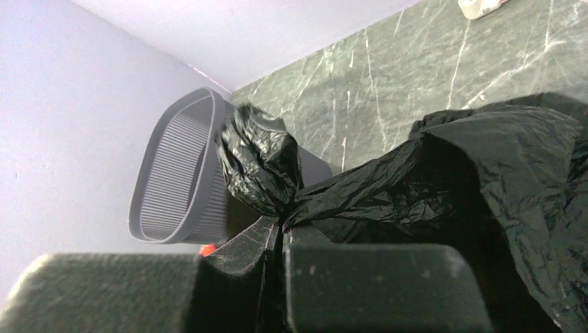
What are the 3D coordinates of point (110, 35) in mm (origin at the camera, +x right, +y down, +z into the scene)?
(-522, -357, 823)

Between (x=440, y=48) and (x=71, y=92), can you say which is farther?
(x=71, y=92)

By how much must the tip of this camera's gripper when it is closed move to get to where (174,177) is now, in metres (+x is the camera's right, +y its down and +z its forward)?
(-0.230, 0.005, 0.416)

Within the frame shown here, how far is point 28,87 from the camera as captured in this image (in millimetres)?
682

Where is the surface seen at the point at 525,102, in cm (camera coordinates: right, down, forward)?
(32.3, -9.0, 42.6)

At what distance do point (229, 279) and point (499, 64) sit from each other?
0.559m

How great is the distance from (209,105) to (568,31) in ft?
1.760

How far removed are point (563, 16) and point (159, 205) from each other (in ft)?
2.294

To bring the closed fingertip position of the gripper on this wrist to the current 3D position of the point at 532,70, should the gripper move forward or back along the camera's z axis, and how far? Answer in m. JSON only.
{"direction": "forward", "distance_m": 0.283}

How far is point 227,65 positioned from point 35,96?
0.487 metres

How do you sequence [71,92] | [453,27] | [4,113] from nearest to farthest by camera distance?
[453,27], [4,113], [71,92]

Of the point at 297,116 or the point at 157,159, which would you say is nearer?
the point at 157,159

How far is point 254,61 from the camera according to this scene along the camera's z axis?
0.899 m

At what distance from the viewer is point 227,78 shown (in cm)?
101.2

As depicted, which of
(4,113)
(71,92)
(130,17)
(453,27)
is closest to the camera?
(453,27)

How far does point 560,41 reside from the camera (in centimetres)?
41.9

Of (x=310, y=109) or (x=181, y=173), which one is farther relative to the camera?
(x=310, y=109)

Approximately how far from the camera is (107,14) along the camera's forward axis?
80.3 cm

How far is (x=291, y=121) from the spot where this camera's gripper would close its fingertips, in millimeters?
650

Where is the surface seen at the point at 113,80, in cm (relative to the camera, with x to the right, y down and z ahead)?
(-50.9, -23.2, 81.5)

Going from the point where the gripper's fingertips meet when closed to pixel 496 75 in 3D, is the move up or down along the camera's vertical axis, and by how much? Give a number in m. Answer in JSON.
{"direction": "up", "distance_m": 0.159}

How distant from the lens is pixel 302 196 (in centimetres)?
12.6

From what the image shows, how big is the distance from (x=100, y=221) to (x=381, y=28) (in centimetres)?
82.2

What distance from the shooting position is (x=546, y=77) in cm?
41.8

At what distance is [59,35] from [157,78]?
9.51 inches

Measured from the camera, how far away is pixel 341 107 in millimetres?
676

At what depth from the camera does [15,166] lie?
654mm
